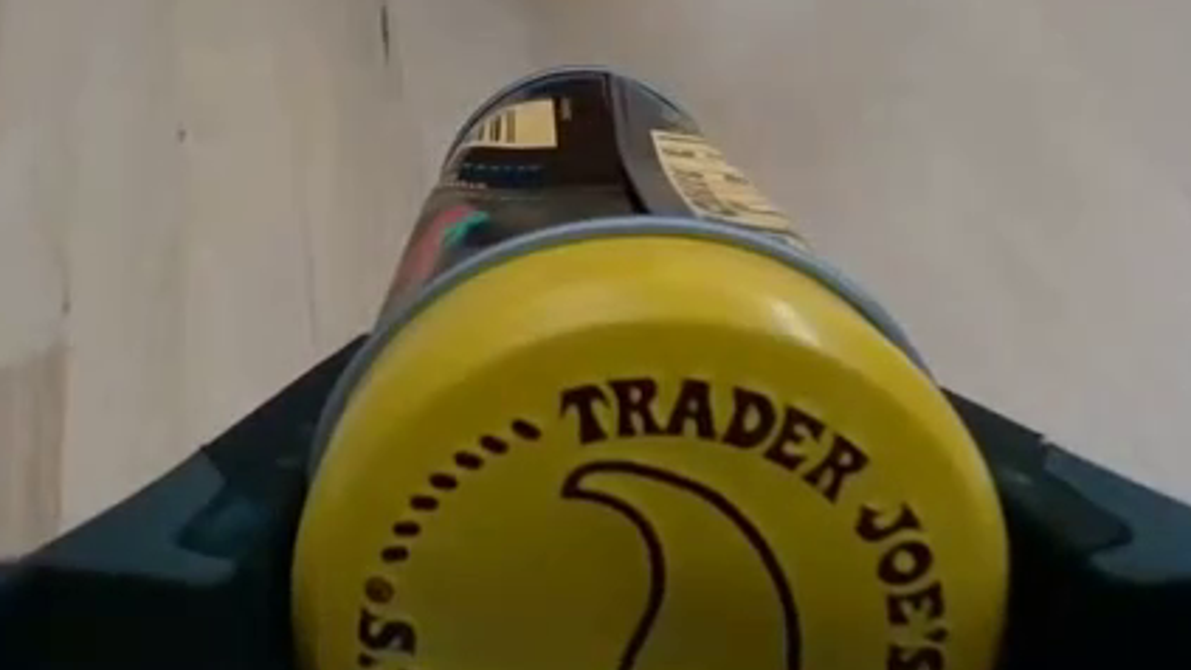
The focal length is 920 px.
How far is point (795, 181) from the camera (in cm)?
25.8
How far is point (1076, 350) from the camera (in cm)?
21.5
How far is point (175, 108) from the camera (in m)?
0.36
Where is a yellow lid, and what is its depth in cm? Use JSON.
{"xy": [654, 516], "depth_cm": 5.7}
